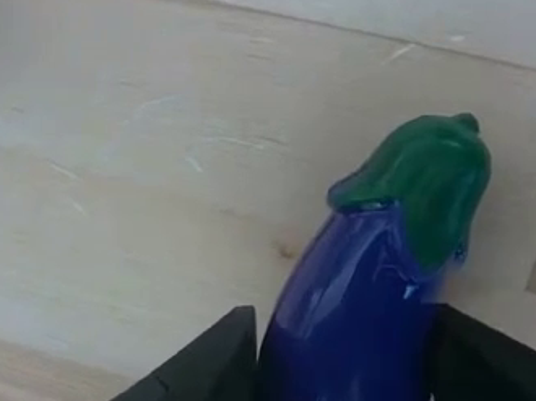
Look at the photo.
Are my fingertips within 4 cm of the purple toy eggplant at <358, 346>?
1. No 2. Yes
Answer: 2
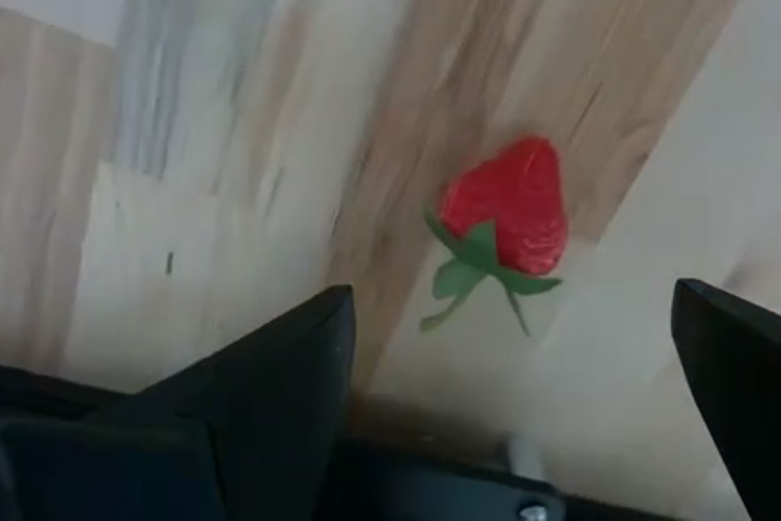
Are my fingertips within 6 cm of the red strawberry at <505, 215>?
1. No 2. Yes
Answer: 2
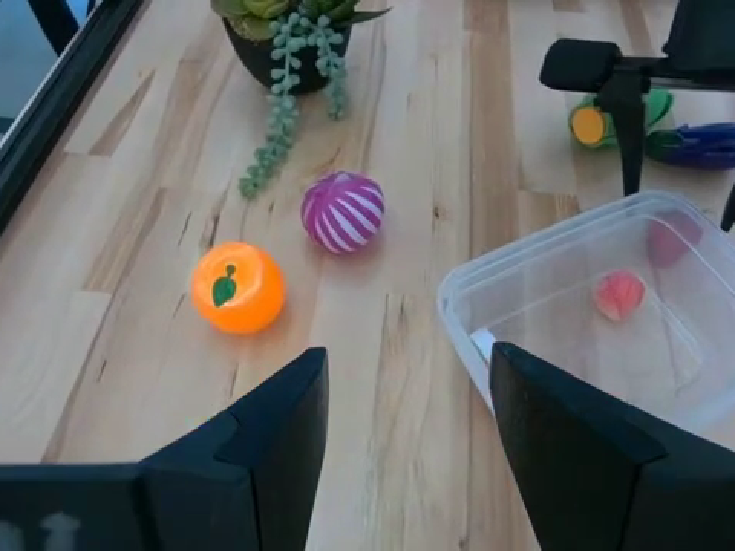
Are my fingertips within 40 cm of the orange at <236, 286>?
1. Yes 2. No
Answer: 1
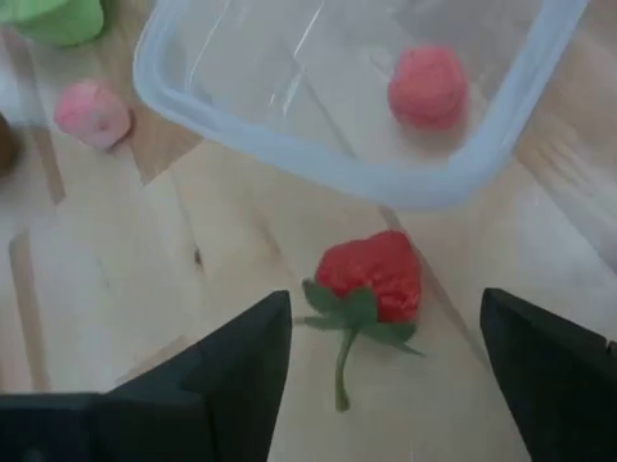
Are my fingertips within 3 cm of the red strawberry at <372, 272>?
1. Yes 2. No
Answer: 1
